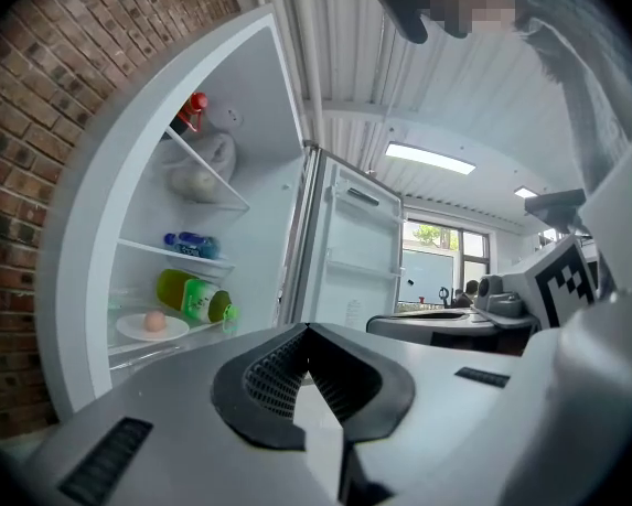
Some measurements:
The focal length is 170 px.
Operator: The green bottle @ (192, 297) and pixel (292, 174): which is further from the camera?
Robot: pixel (292, 174)
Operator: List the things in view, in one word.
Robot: Groceries
Operator: dist pixel (302, 99) to the green bottle @ (192, 297) in cm?
Robot: 190.9
Operator: Assess if pixel (346, 112) is at a larger distance from the camera than pixel (254, 230). Write 1 for yes and 0 for no.
Robot: 1
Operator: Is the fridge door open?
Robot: Yes, the fridge door is open.
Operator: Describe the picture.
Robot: A gripper is in front of an open white fridge holding bottles, a bag and a plate with a round item on it, with a brick wall to the left and a room with a window behind.
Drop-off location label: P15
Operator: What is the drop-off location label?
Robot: It's P15.
